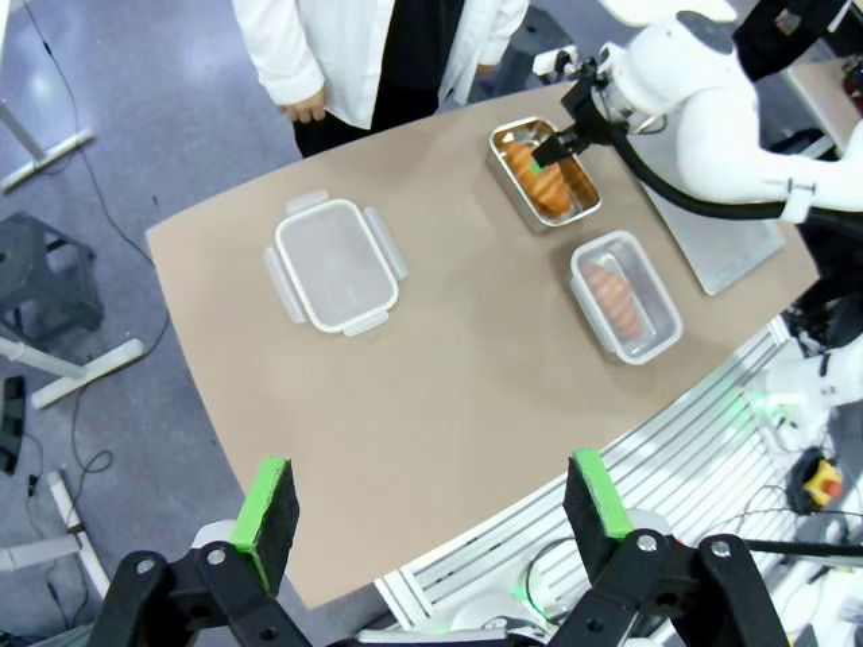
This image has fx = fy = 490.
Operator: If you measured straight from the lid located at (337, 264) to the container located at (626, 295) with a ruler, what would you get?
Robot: Around 44.0 centimetres.
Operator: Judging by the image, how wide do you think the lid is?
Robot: Around 13.7 centimetres.
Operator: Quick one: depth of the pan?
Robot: Around 74.8 centimetres.
